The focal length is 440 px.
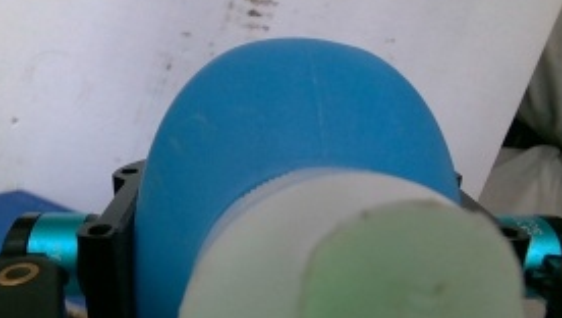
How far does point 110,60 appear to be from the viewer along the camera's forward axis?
1.253ft

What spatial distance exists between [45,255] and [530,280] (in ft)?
0.31

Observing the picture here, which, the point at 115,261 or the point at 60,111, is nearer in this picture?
the point at 115,261

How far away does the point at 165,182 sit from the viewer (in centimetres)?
8.3

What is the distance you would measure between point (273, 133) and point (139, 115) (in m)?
0.33

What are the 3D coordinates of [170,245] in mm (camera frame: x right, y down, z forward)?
(-21, 16, 79)

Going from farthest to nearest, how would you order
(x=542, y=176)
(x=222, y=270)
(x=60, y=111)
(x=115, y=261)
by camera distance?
1. (x=542, y=176)
2. (x=60, y=111)
3. (x=115, y=261)
4. (x=222, y=270)

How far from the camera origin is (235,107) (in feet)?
0.28

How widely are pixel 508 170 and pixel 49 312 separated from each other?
58.4cm

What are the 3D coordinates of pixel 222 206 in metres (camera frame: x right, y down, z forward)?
(-0.010, 0.008, 0.076)

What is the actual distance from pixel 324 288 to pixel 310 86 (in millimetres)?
46

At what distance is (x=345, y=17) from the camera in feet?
1.27

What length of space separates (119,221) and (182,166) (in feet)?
0.06

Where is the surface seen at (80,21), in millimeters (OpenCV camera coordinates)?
(-176, -121, 379)

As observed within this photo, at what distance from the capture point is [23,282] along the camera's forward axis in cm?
6.8

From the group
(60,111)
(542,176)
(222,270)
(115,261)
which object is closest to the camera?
(222,270)

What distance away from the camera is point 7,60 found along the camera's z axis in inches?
14.91

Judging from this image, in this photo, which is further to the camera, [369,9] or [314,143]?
[369,9]

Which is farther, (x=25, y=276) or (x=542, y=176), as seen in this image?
(x=542, y=176)

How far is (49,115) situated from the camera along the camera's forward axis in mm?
383

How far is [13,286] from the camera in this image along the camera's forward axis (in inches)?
2.62

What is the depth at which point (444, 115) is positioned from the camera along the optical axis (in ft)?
1.30

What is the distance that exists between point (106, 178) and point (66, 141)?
4.9 cm
